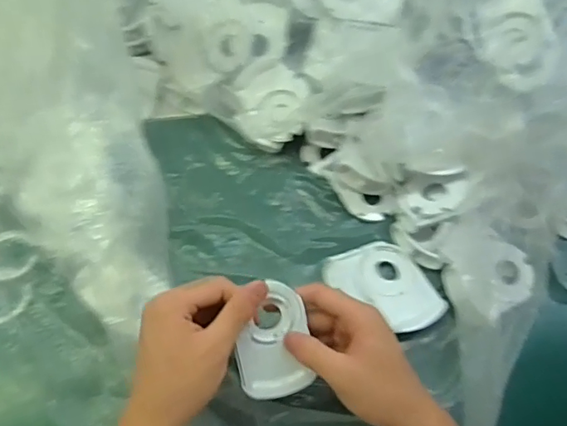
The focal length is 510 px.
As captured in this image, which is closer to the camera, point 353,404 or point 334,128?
point 353,404

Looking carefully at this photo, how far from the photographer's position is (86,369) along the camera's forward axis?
0.421 m

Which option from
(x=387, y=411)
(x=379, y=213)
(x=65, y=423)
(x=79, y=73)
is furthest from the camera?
(x=379, y=213)

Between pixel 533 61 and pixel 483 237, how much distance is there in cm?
17.3

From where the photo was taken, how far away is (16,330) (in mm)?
393

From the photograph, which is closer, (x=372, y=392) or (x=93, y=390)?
(x=372, y=392)

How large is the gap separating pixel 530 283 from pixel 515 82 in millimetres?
189

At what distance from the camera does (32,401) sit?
41.1 cm

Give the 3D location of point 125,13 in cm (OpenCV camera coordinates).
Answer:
(-17.6, -22.2, 57.0)

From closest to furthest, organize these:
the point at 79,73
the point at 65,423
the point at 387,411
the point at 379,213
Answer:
1. the point at 387,411
2. the point at 65,423
3. the point at 79,73
4. the point at 379,213

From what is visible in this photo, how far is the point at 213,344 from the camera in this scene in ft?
1.139

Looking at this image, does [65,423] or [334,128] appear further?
[334,128]

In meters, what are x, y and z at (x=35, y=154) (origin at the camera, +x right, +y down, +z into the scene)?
(-0.223, -0.052, 0.460)

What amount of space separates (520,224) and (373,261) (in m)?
0.147

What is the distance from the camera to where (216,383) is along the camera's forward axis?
34.3 cm

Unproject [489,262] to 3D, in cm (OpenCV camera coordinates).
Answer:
(18.8, 4.5, 46.6)

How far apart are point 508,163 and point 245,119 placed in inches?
10.39

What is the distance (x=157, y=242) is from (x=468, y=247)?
0.280 m

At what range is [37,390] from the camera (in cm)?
41.2

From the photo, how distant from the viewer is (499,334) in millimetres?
437

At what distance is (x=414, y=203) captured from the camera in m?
0.486

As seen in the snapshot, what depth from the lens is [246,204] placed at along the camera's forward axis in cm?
50.7
